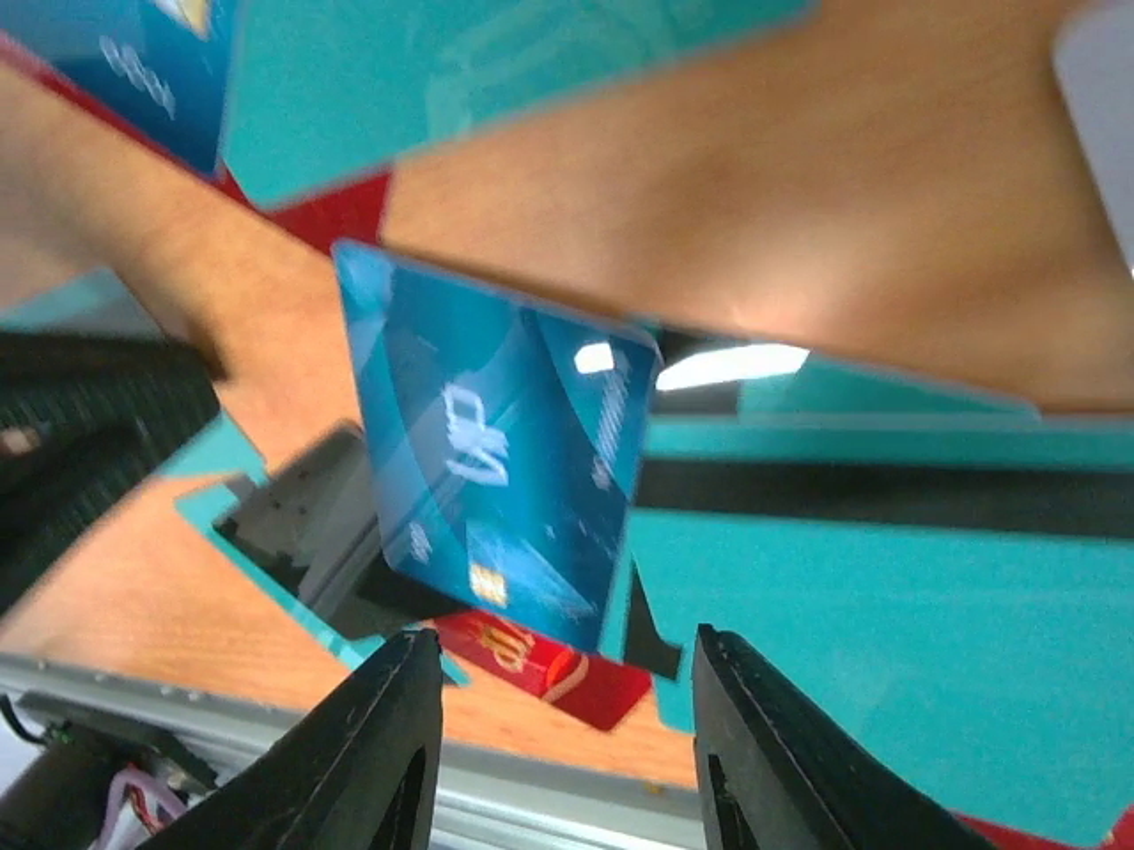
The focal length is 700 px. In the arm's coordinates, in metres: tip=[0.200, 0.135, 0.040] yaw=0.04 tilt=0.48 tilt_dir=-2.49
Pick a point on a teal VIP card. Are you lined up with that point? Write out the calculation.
Teal VIP card: pixel (348, 84)
Spot straight below the gripper: (640, 508)
Error right in the picture ≈ -0.043 m
Error up in the picture ≈ 0.063 m
Picture right, in the arm's axes = (cos(yaw), sin(yaw)) = (cos(0.04), sin(0.04)) = (0.999, 0.040)
Picture up, in the arm's axes = (-sin(yaw), cos(yaw)) = (-0.040, 0.999)
Move = error right · picture right + error up · picture up = -0.043 · (0.999, 0.040) + 0.063 · (-0.040, 0.999) = (-0.045, 0.061) m
Target = tip + move = (0.200, 0.135) + (-0.045, 0.061) = (0.155, 0.196) m
Distance to move = √((-0.045)² + 0.061²) = 0.076 m
Lined up (within 0.02 m)? 0.076 ≥ 0.02, so no
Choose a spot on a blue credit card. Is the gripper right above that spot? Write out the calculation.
Blue credit card: pixel (505, 402)
Spot straight below the gripper: (640, 508)
Error right in the picture ≈ -0.023 m
Error up in the picture ≈ 0.016 m
Picture right, in the arm's axes = (cos(yaw), sin(yaw)) = (cos(0.04), sin(0.04)) = (0.999, 0.040)
Picture up, in the arm's axes = (-sin(yaw), cos(yaw)) = (-0.040, 0.999)
Move = error right · picture right + error up · picture up = -0.023 · (0.999, 0.040) + 0.016 · (-0.040, 0.999) = (-0.024, 0.015) m
Target = tip + move = (0.200, 0.135) + (-0.024, 0.015) = (0.176, 0.150) m
Distance to move = √((-0.024)² + 0.015²) = 0.028 m
Lined up (within 0.02 m)? 0.028 ≥ 0.02, so no
